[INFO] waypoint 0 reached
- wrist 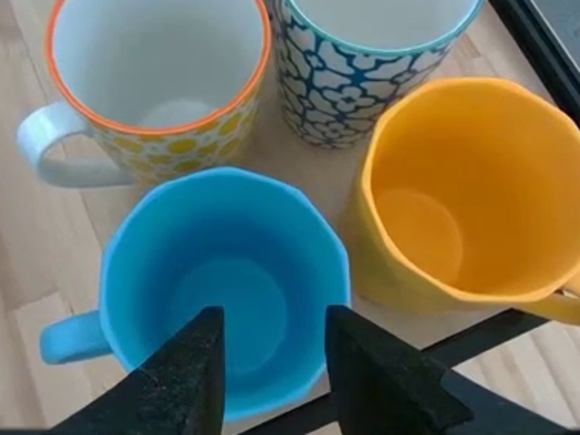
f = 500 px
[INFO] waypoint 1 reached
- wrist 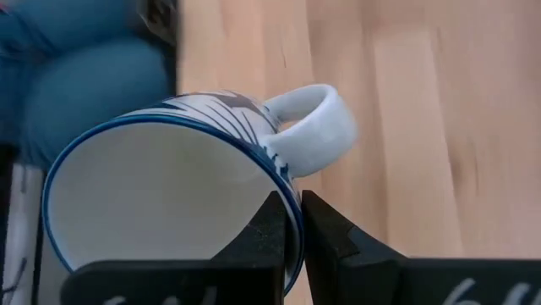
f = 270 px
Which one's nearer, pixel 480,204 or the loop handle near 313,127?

the loop handle near 313,127

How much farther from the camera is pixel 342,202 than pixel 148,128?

approx. 4.8 inches

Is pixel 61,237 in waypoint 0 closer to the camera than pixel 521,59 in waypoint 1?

no

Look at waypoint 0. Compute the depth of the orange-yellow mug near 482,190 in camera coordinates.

approx. 9.9 inches

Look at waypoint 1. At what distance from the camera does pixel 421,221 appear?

approx. 7.7 inches

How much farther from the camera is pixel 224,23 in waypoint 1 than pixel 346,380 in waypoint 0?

7.7 inches

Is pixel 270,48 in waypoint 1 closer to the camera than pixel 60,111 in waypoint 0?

no

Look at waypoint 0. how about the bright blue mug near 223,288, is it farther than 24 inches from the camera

no

